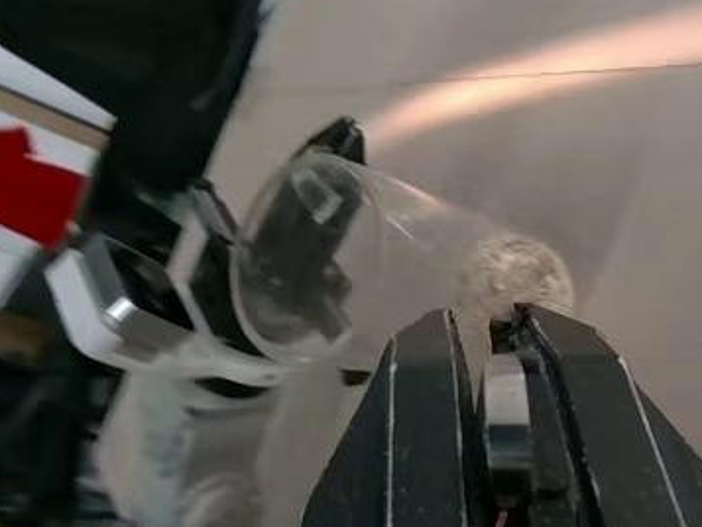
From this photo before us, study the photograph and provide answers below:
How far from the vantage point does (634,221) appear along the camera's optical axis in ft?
0.887

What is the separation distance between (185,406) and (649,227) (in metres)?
0.204

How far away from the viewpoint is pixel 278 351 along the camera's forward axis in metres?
0.263

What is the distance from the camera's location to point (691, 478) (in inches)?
2.51

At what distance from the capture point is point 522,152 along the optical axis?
343 mm

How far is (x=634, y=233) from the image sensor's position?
26.8 cm

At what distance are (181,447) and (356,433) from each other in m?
0.291

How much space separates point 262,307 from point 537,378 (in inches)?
7.49

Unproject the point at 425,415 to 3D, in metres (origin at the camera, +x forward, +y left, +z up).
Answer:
(0.072, -0.007, -0.014)

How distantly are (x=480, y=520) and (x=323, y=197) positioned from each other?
0.187 m

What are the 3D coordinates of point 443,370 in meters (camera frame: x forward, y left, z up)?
(0.078, -0.009, -0.011)

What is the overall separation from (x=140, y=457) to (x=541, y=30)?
273 millimetres

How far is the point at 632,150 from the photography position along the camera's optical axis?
28.4cm

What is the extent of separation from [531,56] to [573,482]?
0.330 m

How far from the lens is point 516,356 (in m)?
0.079

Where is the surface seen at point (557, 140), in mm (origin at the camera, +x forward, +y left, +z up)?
(325, -88, 52)

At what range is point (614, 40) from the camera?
0.316 meters

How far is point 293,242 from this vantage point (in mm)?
250
